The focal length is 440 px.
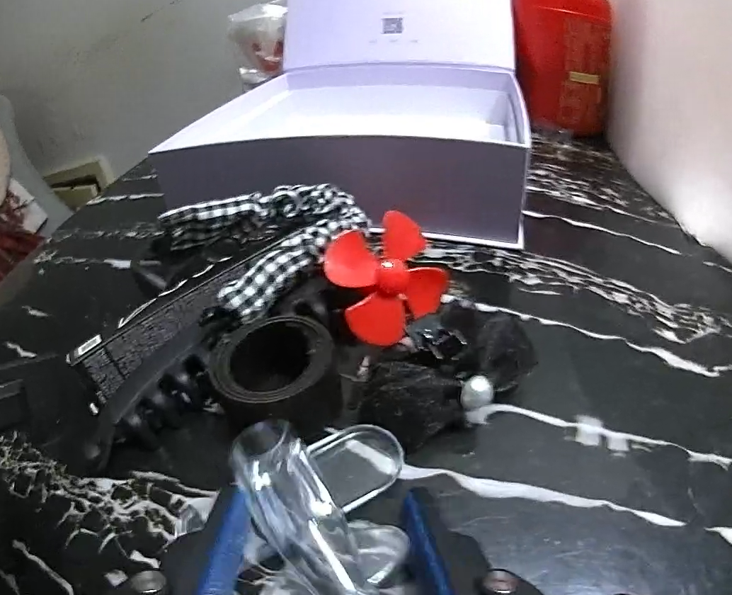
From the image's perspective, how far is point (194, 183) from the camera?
25.3 centimetres

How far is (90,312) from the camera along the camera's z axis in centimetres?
21.8

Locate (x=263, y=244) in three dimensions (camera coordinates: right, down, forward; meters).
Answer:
(-0.045, -0.025, 0.192)

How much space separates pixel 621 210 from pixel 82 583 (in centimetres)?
35.4

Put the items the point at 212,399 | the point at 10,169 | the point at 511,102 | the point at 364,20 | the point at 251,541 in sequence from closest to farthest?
the point at 251,541
the point at 212,399
the point at 511,102
the point at 364,20
the point at 10,169

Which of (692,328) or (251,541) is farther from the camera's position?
(692,328)

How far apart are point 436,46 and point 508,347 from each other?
1.103 feet

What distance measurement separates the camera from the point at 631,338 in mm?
171

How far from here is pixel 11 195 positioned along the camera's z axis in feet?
2.226

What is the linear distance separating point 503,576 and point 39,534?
0.162 meters

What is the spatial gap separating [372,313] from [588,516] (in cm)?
11.0

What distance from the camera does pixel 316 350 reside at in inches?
5.57

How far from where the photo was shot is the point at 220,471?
136 millimetres

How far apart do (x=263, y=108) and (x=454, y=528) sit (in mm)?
373

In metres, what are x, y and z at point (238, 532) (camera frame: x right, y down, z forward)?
(-0.031, 0.057, 0.093)

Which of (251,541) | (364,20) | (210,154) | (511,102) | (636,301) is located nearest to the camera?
(251,541)

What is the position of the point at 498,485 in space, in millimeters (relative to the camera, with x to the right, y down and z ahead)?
(44, 58, 125)

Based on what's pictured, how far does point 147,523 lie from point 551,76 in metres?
0.440

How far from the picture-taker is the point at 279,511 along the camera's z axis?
0.347 feet

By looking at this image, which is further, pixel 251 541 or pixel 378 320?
pixel 378 320

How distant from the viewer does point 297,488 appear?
110mm

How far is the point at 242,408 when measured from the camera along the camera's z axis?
129 millimetres

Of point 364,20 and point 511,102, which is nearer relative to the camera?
point 511,102
